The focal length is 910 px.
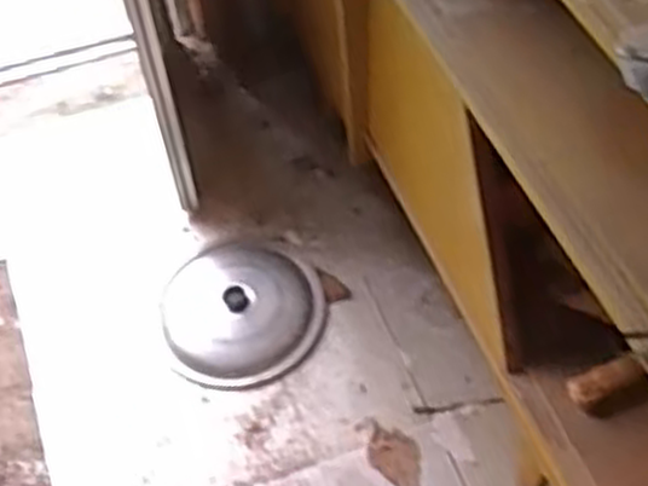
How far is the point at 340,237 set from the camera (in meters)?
1.663

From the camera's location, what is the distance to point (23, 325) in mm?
1601

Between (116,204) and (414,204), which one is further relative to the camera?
(116,204)

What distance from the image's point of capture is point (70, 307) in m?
1.620

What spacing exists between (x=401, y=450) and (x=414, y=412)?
0.233 ft

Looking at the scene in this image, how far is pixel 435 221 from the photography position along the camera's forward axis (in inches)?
51.96

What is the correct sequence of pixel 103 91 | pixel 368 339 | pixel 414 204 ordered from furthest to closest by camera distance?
pixel 103 91 > pixel 368 339 > pixel 414 204

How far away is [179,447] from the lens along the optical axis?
4.727 ft

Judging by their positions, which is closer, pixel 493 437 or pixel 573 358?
pixel 573 358

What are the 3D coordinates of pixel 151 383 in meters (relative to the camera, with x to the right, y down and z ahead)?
(-0.285, 0.233, 1.519)

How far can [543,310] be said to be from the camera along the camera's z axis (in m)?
1.225

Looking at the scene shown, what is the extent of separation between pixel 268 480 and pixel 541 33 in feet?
2.540

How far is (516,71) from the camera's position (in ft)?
3.652

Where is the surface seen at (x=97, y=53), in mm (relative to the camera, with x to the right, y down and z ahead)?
(-485, -405, 1966)

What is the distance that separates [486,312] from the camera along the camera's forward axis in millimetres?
1275

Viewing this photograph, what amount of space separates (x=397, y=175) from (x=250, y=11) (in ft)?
2.461

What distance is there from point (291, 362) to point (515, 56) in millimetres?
648

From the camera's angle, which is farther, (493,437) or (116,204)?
(116,204)

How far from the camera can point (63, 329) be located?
159.7 cm

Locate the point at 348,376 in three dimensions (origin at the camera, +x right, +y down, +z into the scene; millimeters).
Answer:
(41, 219, 1500)

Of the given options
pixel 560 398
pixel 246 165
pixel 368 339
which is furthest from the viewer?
pixel 246 165

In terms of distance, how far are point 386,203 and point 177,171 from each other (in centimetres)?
40.1

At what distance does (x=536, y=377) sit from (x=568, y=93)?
386 mm
